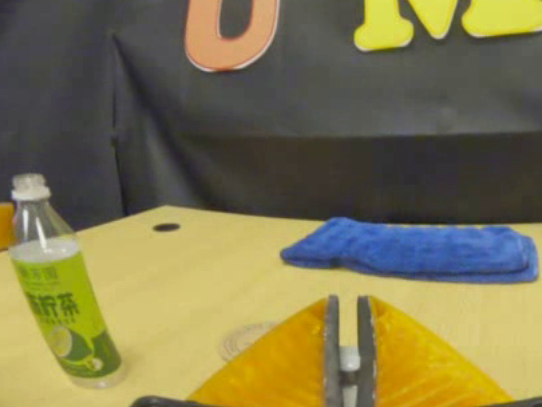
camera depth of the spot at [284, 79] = 773 mm
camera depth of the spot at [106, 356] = 317 mm
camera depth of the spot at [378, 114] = 676 mm
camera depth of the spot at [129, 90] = 1030 mm
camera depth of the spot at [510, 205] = 597 mm
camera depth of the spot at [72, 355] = 300 mm
